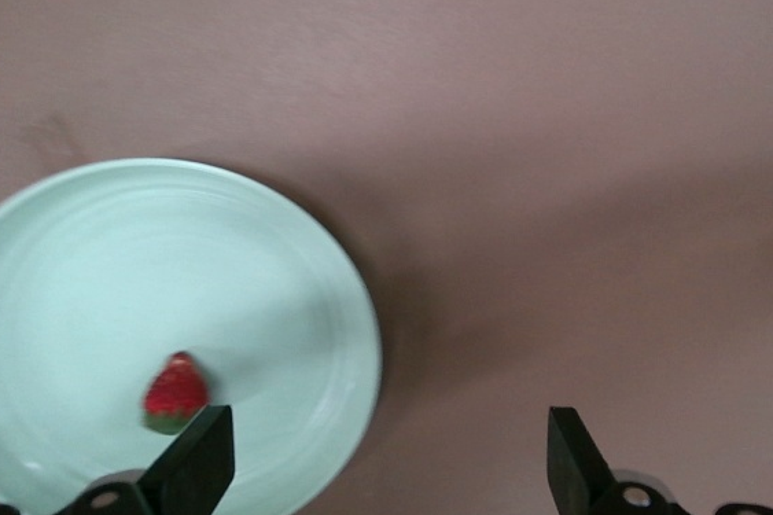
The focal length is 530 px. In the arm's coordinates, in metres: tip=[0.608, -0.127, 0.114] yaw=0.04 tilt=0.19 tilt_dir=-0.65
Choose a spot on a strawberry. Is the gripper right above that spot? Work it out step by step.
Strawberry: at (176, 396)
Where the gripper would land: (374, 303)
Gap right in the picture ≈ -0.096 m
Gap up in the picture ≈ -0.036 m
Picture right, in the arm's axes = (cos(yaw), sin(yaw)) = (cos(0.04), sin(0.04)) = (0.999, 0.040)
Picture up, in the arm's axes = (-sin(yaw), cos(yaw)) = (-0.040, 0.999)
Move = gap right × picture right + gap up × picture up = -0.096 × (0.999, 0.040) + (-0.036) × (-0.040, 0.999) = (-0.094, -0.040) m
New position = tip + move = (0.608, -0.127) + (-0.094, -0.040) = (0.514, -0.167) m
Distance to move = √((-0.094)² + (-0.040)²) = 0.102 m
Lined up (within 0.02 m)? 0.102 ≥ 0.02, so no
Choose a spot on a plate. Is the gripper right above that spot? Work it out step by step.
Plate: at (127, 262)
Where the gripper would land: (374, 303)
Gap right in the picture ≈ -0.118 m
Gap up in the picture ≈ 0.024 m
Picture right, in the arm's axes = (cos(yaw), sin(yaw)) = (cos(0.04), sin(0.04)) = (0.999, 0.040)
Picture up, in the arm's axes = (-sin(yaw), cos(yaw)) = (-0.040, 0.999)
Move = gap right × picture right + gap up × picture up = -0.118 × (0.999, 0.040) + 0.024 × (-0.040, 0.999) = (-0.119, 0.019) m
New position = tip + move = (0.608, -0.127) + (-0.119, 0.019) = (0.489, -0.108) m
Distance to move = √((-0.119)² + 0.019²) = 0.121 m
Lined up (within 0.02 m)? 0.121 ≥ 0.02, so no
